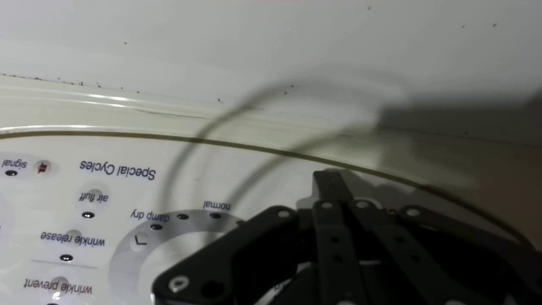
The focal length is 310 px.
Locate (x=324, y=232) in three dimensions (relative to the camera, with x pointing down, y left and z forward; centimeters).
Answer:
(2.6, -1.7, 10.1)

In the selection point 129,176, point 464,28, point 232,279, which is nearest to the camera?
point 232,279

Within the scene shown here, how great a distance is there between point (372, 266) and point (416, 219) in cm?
3.3

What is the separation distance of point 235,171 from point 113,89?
0.091 meters

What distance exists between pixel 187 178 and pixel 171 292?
9.7 centimetres

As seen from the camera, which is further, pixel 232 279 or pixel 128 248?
pixel 128 248

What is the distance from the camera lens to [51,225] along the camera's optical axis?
0.532 feet

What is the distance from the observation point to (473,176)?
7.32 inches

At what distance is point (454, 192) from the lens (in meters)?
0.181

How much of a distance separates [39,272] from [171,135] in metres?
0.094

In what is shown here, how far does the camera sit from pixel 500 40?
0.499ft

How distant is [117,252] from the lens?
160mm

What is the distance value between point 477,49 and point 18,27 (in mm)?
240

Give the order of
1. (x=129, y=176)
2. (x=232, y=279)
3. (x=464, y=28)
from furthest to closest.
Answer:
1. (x=129, y=176)
2. (x=464, y=28)
3. (x=232, y=279)

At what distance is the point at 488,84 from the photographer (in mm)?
169

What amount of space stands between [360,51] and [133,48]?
0.404ft

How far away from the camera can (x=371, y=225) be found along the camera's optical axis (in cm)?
11.0

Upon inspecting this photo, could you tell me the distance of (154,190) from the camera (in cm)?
17.1

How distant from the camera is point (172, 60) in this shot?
0.174m

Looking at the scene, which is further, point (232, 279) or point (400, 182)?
point (400, 182)

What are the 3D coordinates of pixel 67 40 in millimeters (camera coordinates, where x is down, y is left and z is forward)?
(-63, 113, 171)

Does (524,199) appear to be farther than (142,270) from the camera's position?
Yes

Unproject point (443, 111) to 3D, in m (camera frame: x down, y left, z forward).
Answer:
(-0.025, -0.100, 0.182)
